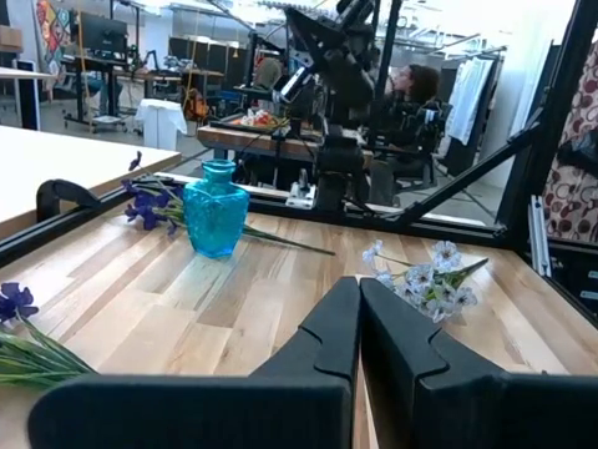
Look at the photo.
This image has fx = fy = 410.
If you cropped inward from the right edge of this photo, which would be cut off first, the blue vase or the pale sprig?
the pale sprig
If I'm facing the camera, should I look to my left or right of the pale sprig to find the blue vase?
right
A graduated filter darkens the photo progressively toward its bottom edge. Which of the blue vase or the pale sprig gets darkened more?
the pale sprig
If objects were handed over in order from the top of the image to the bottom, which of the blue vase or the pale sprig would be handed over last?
the pale sprig
